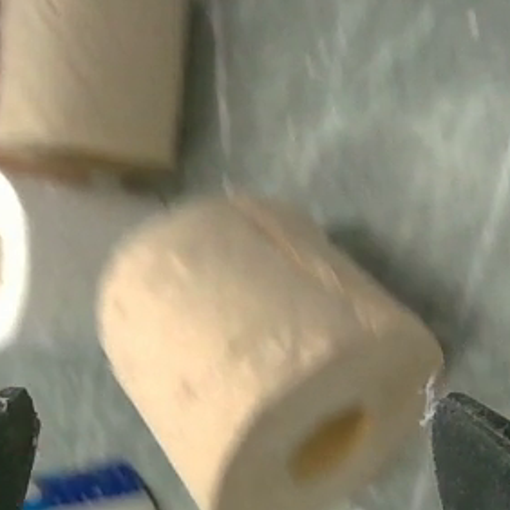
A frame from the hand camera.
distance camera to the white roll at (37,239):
14.9 inches
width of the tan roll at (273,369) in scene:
4.2 inches
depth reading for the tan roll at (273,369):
9.5 inches
